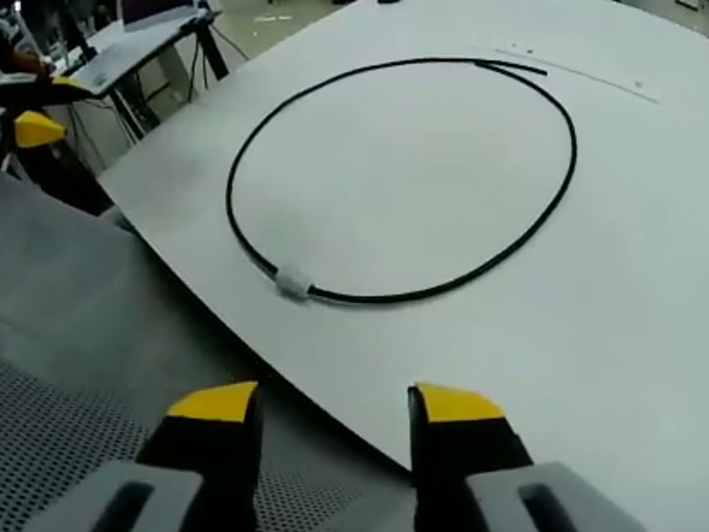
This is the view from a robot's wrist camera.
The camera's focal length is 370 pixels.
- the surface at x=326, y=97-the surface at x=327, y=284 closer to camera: the surface at x=327, y=284
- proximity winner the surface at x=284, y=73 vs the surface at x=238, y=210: the surface at x=238, y=210
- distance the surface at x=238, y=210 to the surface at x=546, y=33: 625mm
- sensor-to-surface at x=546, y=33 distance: 507mm
